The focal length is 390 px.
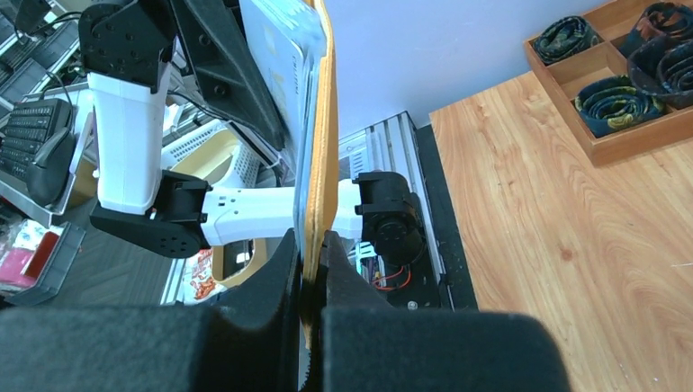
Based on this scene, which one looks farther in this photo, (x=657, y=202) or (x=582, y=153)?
(x=582, y=153)

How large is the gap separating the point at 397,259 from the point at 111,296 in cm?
252.1

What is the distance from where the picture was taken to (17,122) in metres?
0.635

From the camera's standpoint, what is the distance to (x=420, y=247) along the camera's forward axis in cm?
53.8

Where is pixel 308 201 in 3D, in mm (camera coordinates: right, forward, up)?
(-10, 100, -1)

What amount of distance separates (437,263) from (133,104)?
42.0cm

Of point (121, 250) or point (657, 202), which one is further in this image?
point (121, 250)

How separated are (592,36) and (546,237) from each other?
314 millimetres

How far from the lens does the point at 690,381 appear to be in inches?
14.16

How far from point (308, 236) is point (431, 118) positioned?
26.08 inches

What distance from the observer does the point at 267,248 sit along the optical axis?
732 mm

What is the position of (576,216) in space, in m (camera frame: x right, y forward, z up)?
(0.286, 0.491, -0.025)

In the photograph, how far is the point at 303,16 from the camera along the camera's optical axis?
0.431ft

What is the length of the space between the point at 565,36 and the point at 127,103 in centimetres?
59.6

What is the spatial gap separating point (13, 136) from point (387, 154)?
2.163 ft

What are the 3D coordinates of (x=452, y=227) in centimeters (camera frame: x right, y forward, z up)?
(15.6, 58.2, -4.6)

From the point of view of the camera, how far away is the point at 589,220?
1.576 ft

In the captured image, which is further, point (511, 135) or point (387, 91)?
point (387, 91)

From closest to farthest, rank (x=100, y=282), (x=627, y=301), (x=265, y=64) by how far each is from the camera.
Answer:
(x=265, y=64)
(x=627, y=301)
(x=100, y=282)

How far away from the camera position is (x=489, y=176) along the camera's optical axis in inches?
23.15

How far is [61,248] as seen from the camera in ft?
9.886

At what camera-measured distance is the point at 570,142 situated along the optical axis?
0.555 meters

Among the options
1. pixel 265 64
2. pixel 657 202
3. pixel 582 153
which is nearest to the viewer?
pixel 265 64
